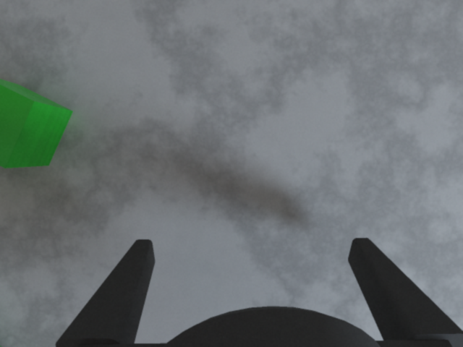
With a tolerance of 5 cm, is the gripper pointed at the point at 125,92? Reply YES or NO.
NO
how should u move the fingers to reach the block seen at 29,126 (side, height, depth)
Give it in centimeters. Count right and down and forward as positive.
(-9.5, -5.1, 2.2)
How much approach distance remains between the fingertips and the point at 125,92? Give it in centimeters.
5.3
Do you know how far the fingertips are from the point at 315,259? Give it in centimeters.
3.9
